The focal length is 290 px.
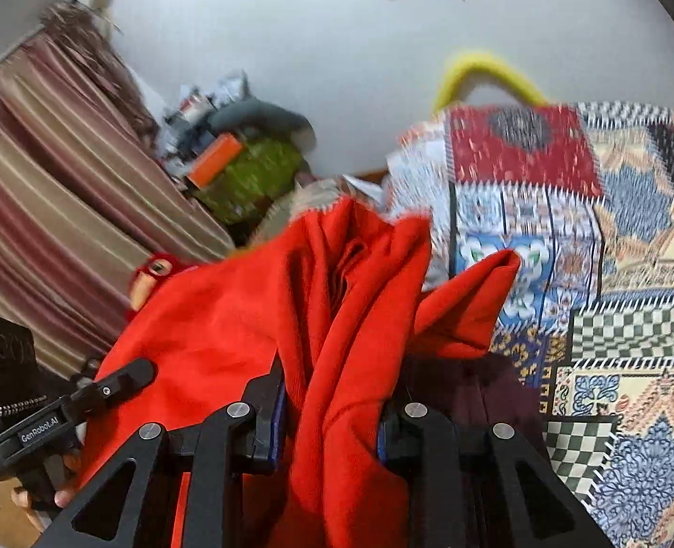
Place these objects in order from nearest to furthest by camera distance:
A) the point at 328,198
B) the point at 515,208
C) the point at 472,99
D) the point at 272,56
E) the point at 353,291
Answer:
the point at 353,291 < the point at 515,208 < the point at 328,198 < the point at 472,99 < the point at 272,56

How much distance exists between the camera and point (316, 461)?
0.07 metres

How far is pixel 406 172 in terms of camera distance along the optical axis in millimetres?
387

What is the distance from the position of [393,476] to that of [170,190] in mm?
1663

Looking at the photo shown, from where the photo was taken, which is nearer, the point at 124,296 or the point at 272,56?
the point at 272,56

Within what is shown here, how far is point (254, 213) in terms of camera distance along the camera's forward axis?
55.26 inches

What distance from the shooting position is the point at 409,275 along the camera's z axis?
0.334ft

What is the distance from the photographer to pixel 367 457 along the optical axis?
0.222 feet

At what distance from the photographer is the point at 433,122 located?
39.5 centimetres

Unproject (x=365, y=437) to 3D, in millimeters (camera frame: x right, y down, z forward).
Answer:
(8, 46, 73)

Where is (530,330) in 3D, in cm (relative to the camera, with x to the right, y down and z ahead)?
(22.0, 6.1, 27.3)

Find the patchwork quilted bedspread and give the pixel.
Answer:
(615, 263)

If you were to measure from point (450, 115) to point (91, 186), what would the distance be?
64.05 inches

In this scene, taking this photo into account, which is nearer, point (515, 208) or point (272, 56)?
point (515, 208)

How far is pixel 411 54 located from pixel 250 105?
0.74 m

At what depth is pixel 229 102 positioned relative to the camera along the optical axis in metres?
1.15

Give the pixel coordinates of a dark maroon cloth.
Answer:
(473, 391)

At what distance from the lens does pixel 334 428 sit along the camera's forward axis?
0.07m

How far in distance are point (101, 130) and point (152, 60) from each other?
0.54m
